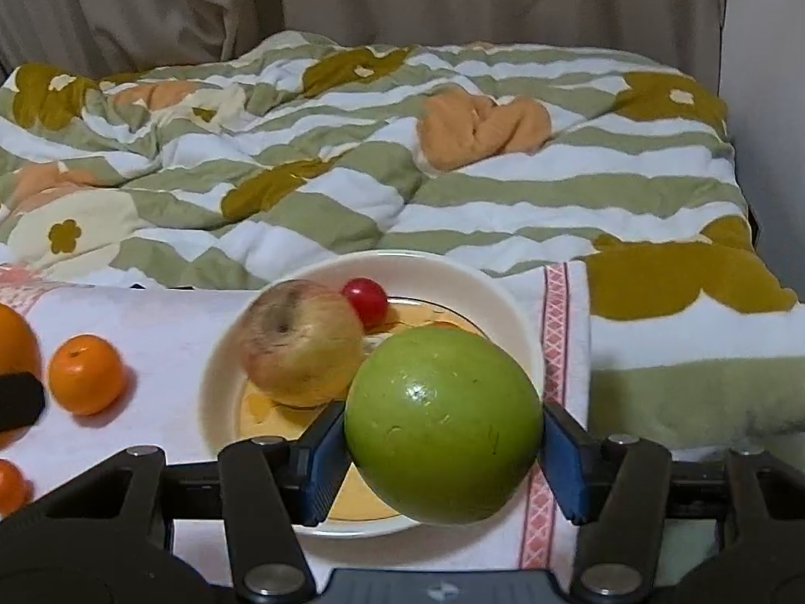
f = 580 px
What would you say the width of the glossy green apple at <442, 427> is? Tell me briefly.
About 0.044 meters across.

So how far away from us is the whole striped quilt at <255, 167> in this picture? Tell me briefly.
Depth: 0.915 meters.

